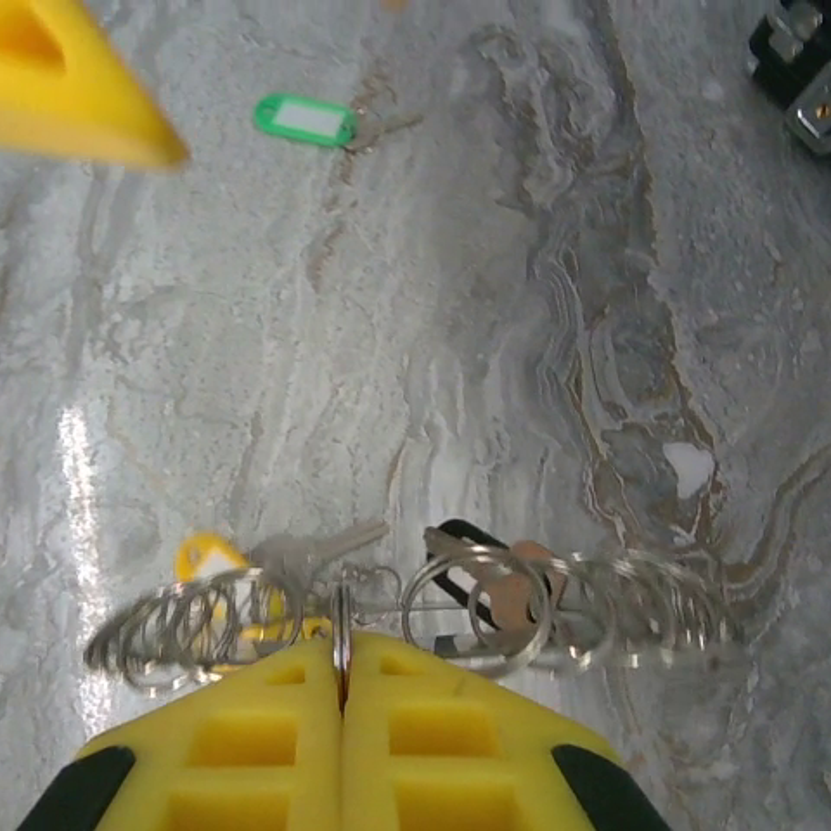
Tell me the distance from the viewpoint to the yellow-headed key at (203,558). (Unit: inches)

about 10.0 inches

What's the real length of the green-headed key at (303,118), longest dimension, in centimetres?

about 5.0 centimetres

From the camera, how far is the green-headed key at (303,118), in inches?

about 12.2 inches

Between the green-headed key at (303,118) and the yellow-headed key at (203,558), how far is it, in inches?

about 7.9 inches

